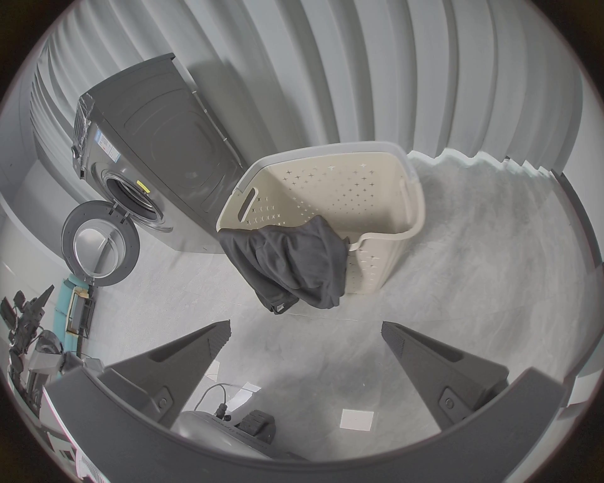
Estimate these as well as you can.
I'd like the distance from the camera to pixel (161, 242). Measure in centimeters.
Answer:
approximately 111.8 cm
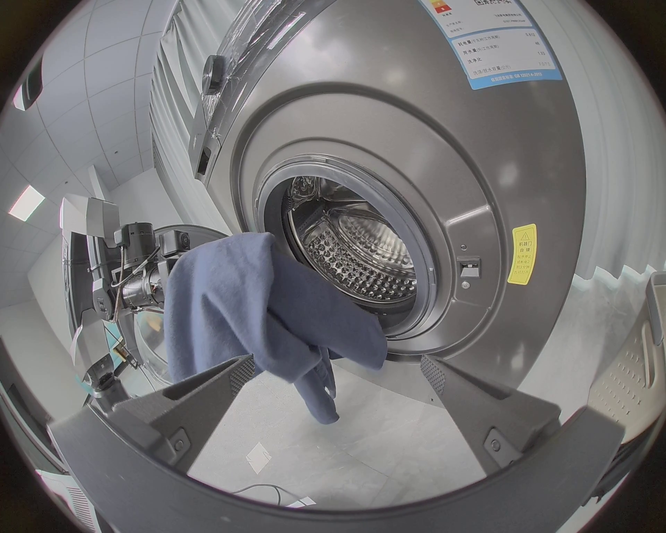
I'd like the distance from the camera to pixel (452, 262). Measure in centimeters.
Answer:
approximately 15.1 cm
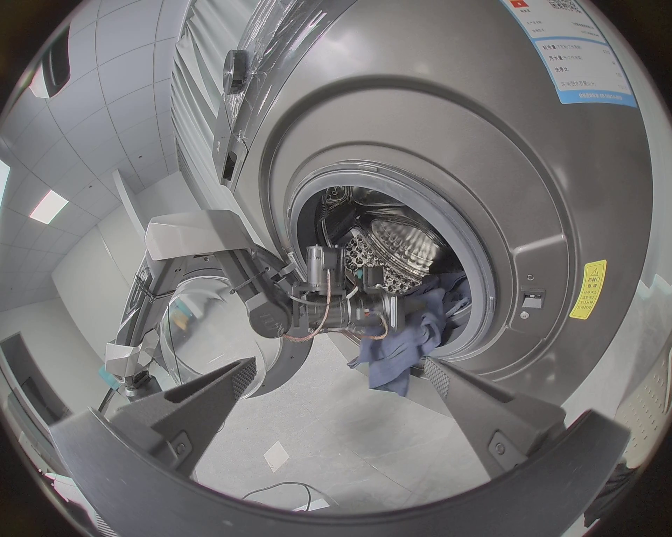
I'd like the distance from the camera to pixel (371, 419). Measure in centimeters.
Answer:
approximately 45.7 cm
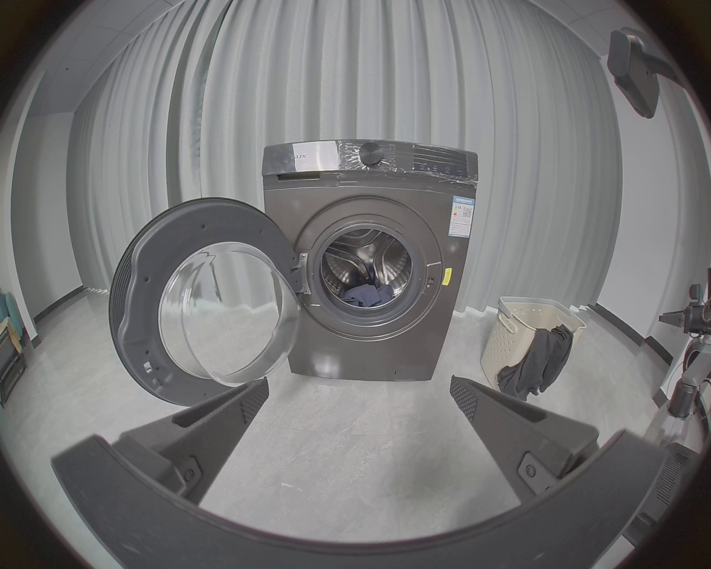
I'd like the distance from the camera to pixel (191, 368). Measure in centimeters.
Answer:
approximately 28.2 cm
